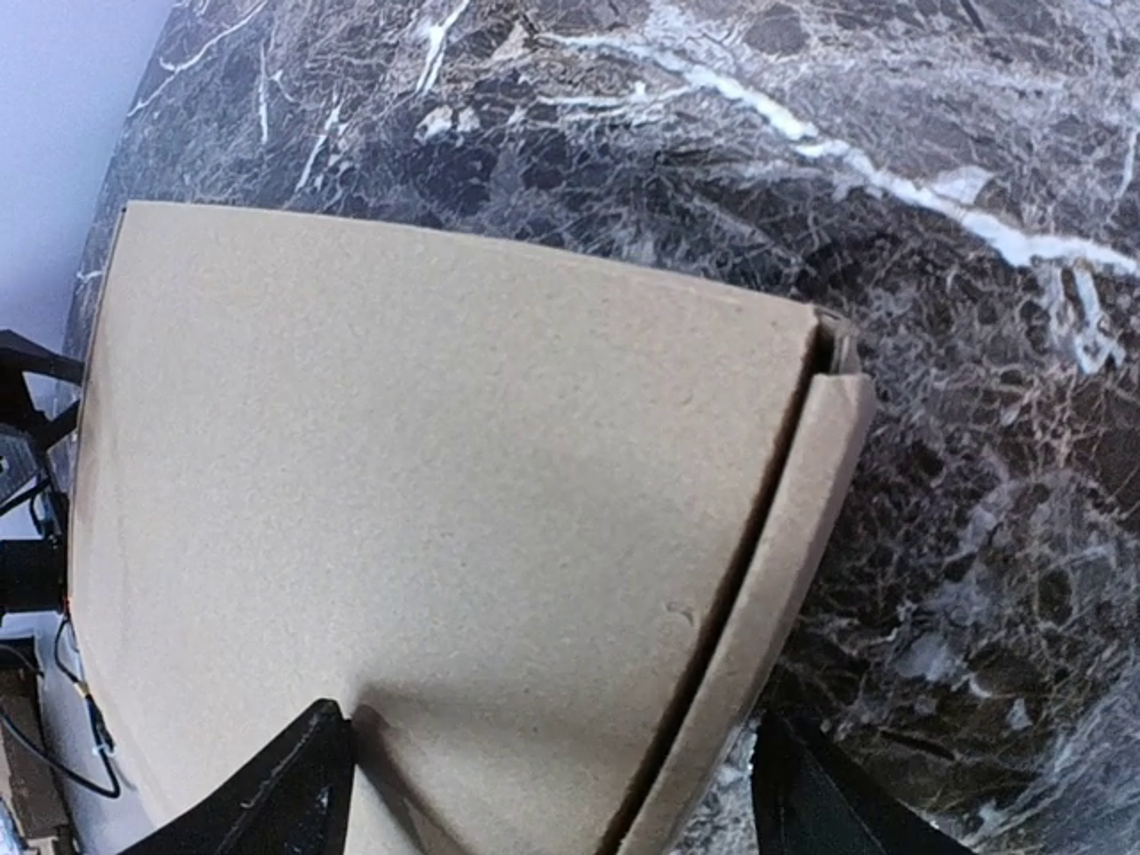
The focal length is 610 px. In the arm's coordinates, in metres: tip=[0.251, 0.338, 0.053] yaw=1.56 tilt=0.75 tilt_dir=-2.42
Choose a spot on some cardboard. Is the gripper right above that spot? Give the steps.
Cardboard: at (501, 497)
Going straight down, the gripper lands at: (555, 738)
Offset right in the picture ≈ 0.003 m
Offset up in the picture ≈ 0.041 m
Picture right, in the arm's axes = (cos(yaw), sin(yaw)) = (cos(1.56), sin(1.56)) = (0.011, 1.000)
Picture up, in the arm's axes = (-sin(yaw), cos(yaw)) = (-1.000, 0.011)
Move = offset right × picture right + offset up × picture up = 0.003 × (0.011, 1.000) + 0.041 × (-1.000, 0.011) = (-0.041, 0.003) m
Goal = tip + move = (0.251, 0.338) + (-0.041, 0.003) = (0.210, 0.341) m
Distance to move = √((-0.041)² + 0.003²) = 0.041 m
Lined up (within 0.02 m)? 0.041 ≥ 0.02, so no
